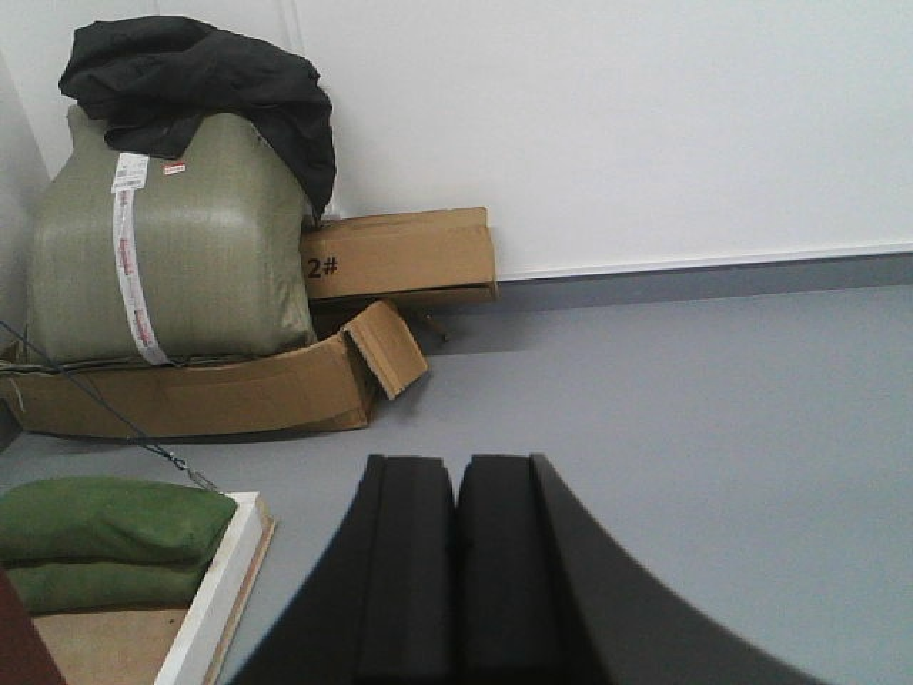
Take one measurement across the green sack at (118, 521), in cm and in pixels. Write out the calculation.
Actual size ≈ 14.9 cm
Opposite edges: (118, 478), (118, 560)
Apparent size = 560 - 478 = 82 px
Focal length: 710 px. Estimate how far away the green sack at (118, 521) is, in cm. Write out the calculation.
Distance = focal length · actual size / apparent size = 710 · 14.9 / 82 = 129.0 cm
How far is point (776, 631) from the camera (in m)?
1.093
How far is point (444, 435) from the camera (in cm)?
163.4
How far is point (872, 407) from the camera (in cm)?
153.8
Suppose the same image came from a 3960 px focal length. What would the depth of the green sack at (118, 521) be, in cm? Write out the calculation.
Distance = focal length · actual size / apparent size = 3960 · 14.9 / 82 = 719.6 cm
